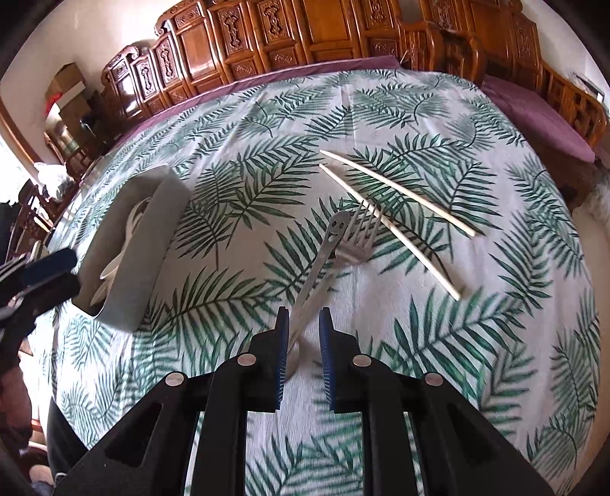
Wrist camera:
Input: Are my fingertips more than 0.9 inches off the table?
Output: Yes.
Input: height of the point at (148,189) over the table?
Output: 0.9 inches.
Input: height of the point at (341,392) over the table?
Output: 3.4 inches.
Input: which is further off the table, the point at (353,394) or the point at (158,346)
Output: The point at (353,394).
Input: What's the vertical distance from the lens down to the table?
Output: 6.6 inches.
